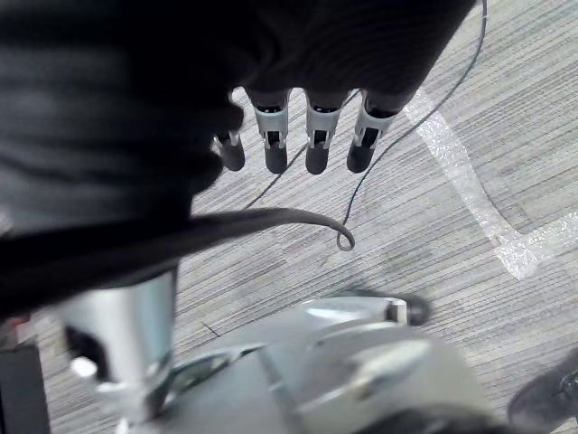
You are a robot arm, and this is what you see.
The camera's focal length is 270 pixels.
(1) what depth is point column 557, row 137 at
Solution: 19 in
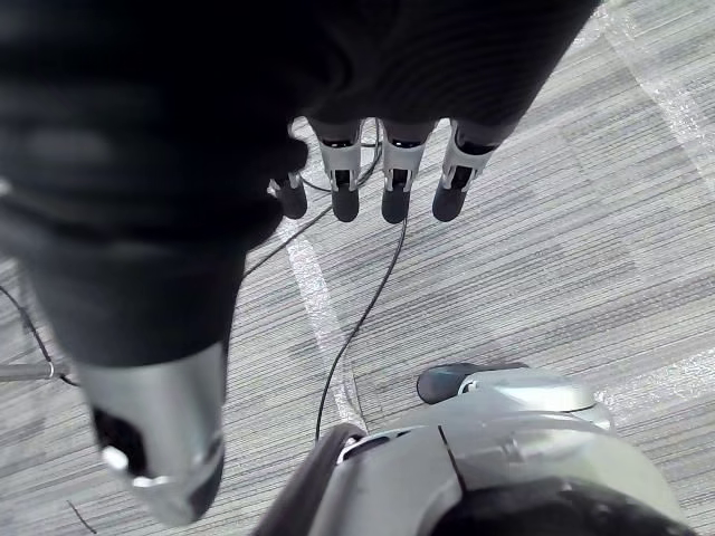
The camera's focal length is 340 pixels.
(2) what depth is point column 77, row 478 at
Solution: 30 in
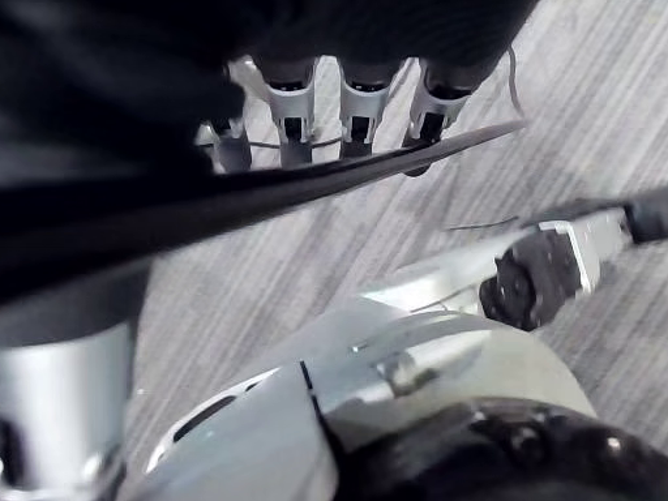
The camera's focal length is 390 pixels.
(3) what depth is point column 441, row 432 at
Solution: 4 in
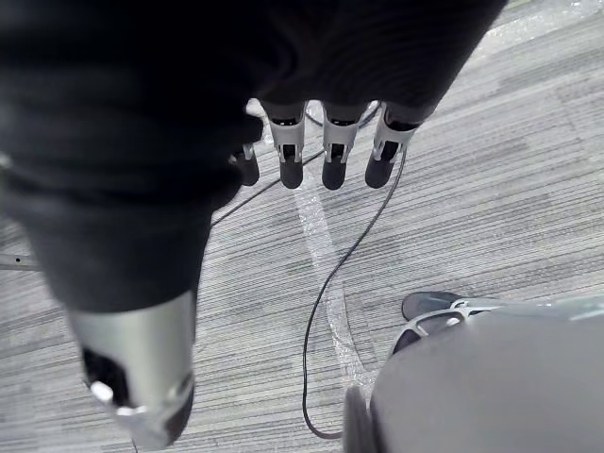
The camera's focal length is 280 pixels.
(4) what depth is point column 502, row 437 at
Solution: 6 in
